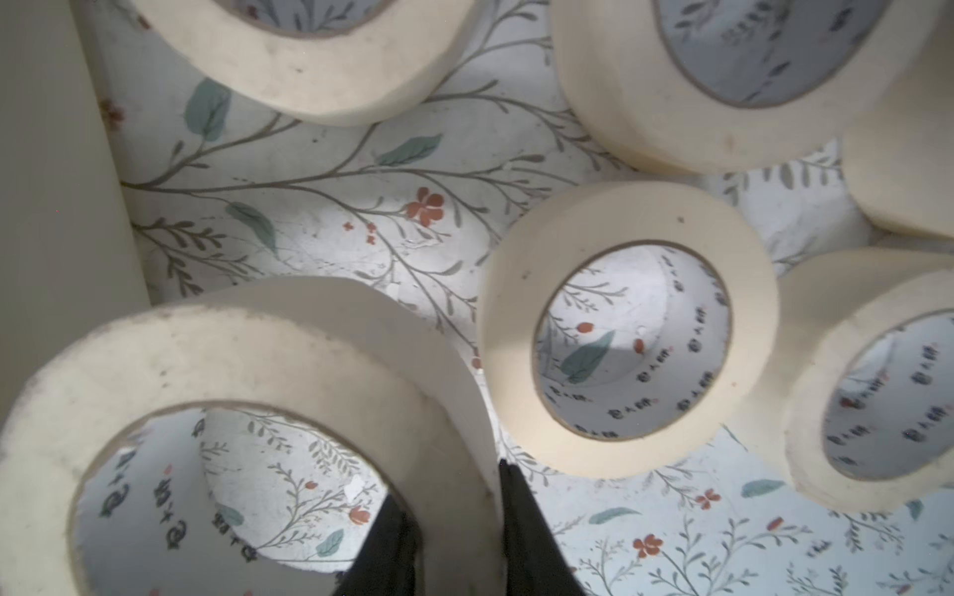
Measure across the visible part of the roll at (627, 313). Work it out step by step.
Real span: about 11.8 cm
Edge pixels: (623, 183), (632, 474)
Apparent span = sqrt((632 - 623)^2 + (474 - 183)^2) = 291 px
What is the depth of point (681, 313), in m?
0.159
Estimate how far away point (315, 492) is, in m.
0.186
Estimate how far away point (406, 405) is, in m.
0.064
